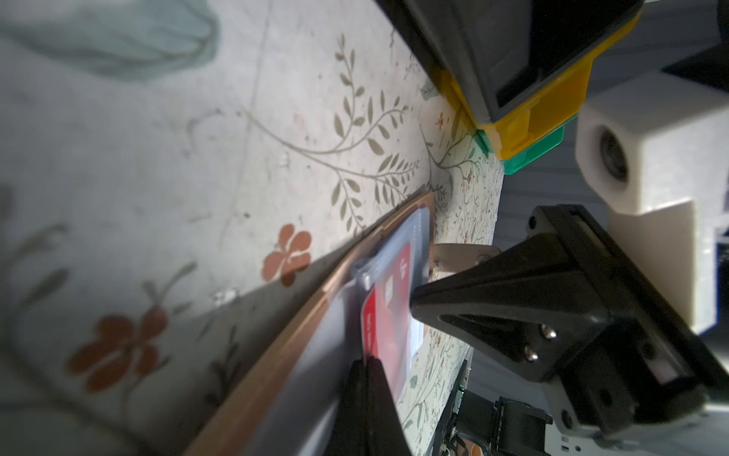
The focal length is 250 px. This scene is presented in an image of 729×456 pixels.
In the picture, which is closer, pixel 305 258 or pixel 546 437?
pixel 305 258

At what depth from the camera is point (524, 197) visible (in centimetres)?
61.8

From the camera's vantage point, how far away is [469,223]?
0.305 m

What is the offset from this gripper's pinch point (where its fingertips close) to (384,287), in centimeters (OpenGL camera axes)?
(0.8, 2.7, -1.1)

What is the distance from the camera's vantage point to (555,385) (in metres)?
0.124

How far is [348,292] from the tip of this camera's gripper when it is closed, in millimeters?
30

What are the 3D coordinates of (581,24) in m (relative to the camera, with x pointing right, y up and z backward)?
(0.090, 0.079, -0.106)

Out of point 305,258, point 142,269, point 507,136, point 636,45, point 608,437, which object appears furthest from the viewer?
point 636,45

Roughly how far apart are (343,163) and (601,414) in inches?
5.62

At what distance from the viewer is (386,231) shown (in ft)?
0.368

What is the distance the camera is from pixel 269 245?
0.206 ft

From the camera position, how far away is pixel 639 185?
2.79 inches

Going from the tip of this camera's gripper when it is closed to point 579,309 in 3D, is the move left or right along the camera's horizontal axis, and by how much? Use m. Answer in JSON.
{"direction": "right", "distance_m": 0.082}

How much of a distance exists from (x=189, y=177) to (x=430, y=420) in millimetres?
355

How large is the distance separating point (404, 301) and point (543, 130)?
18.4 cm

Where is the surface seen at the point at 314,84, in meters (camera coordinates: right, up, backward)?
(-0.013, 0.035, -0.067)

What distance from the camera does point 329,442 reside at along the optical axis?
61mm

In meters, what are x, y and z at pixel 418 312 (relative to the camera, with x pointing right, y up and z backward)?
(0.028, -0.041, -0.132)

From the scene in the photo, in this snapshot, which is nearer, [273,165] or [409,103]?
[273,165]

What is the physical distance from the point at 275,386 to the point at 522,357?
122 millimetres

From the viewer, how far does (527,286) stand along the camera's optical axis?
109 millimetres

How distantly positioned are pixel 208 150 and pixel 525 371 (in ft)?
0.523

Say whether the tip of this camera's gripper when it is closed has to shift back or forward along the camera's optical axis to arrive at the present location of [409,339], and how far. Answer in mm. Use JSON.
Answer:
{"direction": "forward", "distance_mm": 53}

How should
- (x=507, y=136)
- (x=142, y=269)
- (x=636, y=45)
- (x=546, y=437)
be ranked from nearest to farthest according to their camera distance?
(x=142, y=269), (x=507, y=136), (x=546, y=437), (x=636, y=45)

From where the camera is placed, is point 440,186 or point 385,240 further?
point 440,186

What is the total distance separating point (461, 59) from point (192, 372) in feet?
0.336

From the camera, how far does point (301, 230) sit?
71mm
